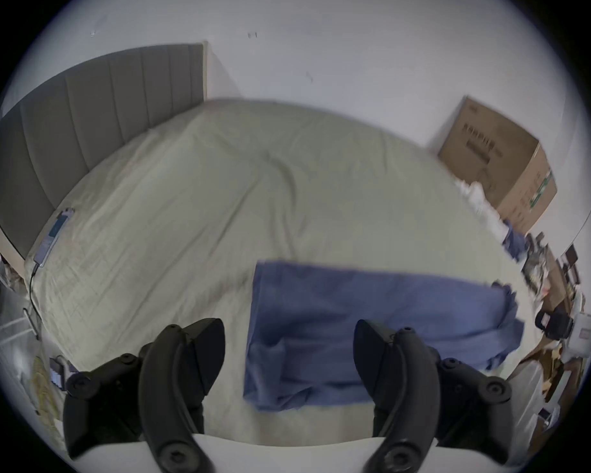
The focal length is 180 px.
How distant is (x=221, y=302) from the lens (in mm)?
174

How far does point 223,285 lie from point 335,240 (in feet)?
0.530

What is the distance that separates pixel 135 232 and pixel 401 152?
2.821ft

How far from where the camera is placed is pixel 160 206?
0.778 feet

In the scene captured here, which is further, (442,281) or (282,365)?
(442,281)

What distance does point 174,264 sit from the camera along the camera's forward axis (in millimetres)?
187

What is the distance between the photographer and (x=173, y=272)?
0.181 m

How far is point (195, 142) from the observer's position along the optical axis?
383mm

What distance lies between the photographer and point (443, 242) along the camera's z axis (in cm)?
31.4

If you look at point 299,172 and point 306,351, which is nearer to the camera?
point 306,351

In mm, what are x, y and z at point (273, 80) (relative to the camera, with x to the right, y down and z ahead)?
(-115, -845, 753)

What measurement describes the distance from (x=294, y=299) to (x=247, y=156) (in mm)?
313

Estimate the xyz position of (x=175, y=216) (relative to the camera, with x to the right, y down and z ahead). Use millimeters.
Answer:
(-176, -31, 231)

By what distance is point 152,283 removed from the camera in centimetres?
16.5

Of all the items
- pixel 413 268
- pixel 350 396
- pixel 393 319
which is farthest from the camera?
pixel 413 268

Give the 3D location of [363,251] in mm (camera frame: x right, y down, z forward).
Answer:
(100, 22, 255)

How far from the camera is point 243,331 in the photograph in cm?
16.1

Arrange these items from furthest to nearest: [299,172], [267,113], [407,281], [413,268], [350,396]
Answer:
1. [267,113]
2. [299,172]
3. [413,268]
4. [407,281]
5. [350,396]

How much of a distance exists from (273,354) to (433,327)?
0.779 ft

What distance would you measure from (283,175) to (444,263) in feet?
1.176

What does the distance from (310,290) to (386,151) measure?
1.975 feet

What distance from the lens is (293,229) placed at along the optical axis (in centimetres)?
25.5

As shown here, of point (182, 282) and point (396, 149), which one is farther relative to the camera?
point (396, 149)
